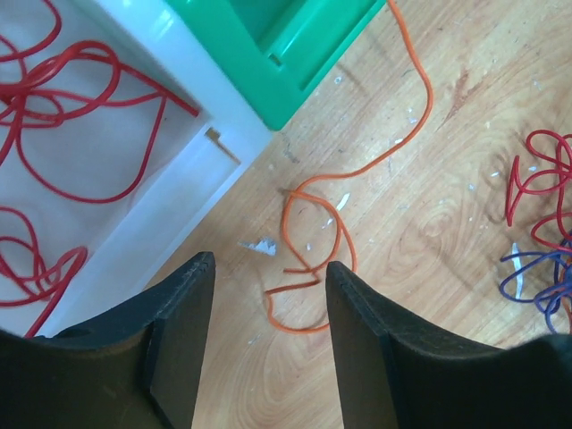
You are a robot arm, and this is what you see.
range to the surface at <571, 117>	19.7 cm
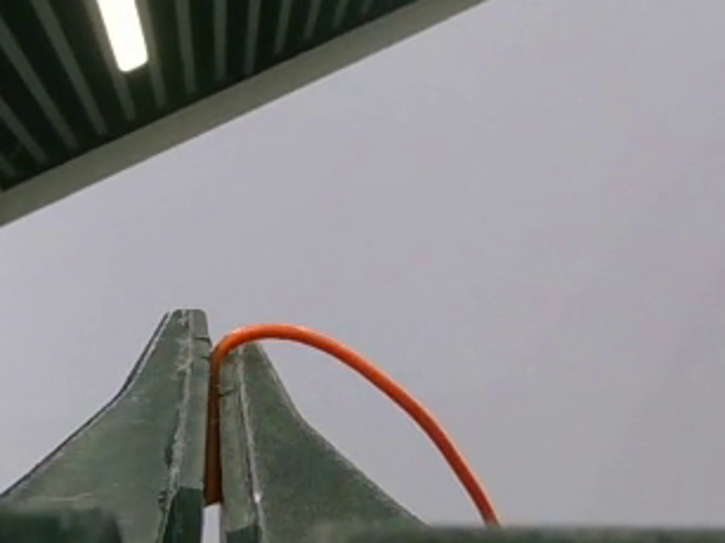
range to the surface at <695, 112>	78.5 cm
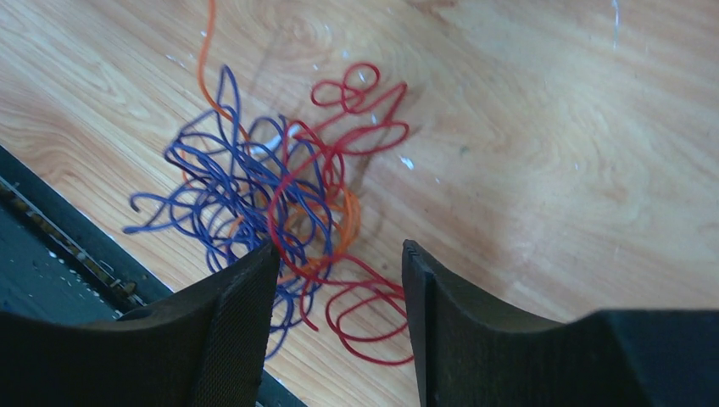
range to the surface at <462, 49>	16.0 cm
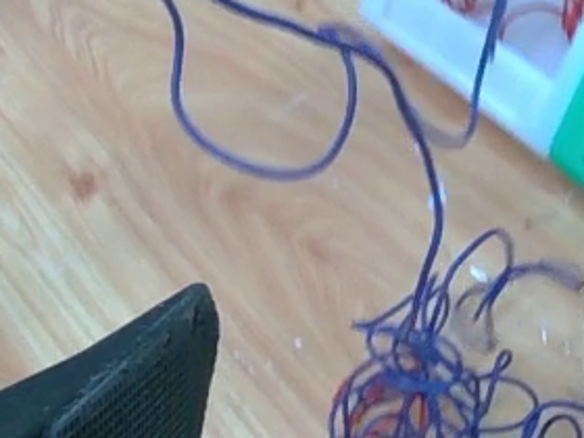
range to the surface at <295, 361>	37.0 cm
